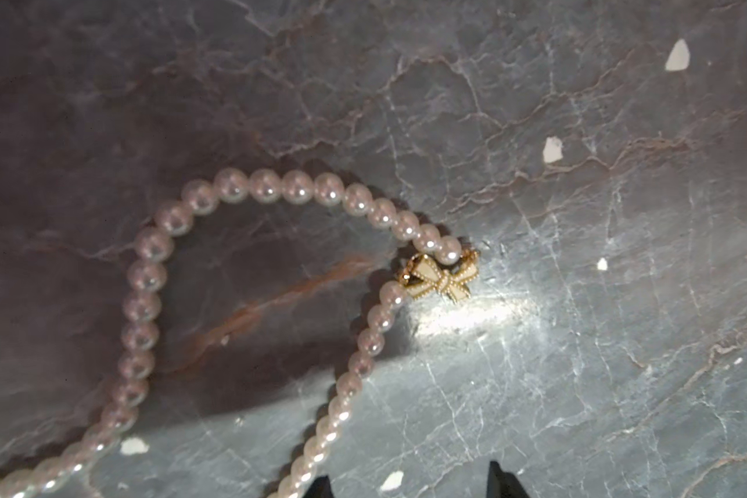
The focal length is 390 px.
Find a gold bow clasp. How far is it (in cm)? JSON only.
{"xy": [424, 278], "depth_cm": 11.1}
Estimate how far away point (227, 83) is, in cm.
8.9
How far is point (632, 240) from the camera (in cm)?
13.7
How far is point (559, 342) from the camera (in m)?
0.141
